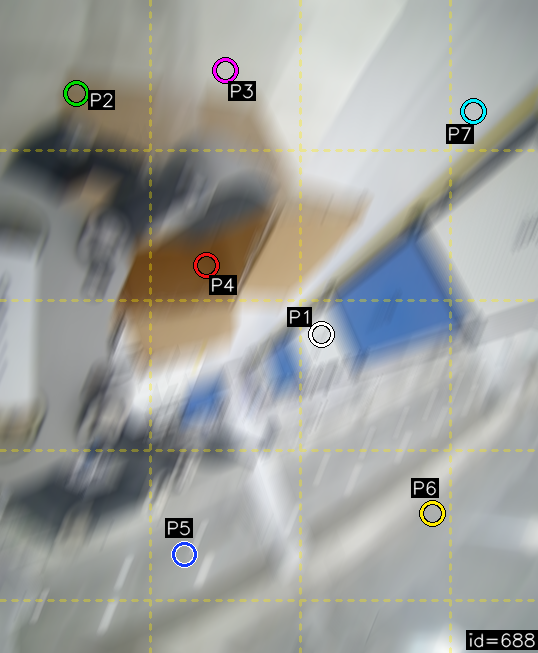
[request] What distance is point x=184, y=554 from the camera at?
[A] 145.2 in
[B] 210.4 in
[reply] [B]
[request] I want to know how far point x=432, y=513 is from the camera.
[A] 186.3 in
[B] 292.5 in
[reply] [A]
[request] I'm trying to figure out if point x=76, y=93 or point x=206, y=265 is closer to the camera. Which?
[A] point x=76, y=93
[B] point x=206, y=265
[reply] [A]
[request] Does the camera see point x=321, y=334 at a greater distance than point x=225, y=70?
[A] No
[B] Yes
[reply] [B]
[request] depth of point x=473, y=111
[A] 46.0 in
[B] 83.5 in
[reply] [A]
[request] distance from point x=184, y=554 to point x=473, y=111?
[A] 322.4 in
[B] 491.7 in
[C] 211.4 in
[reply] [A]
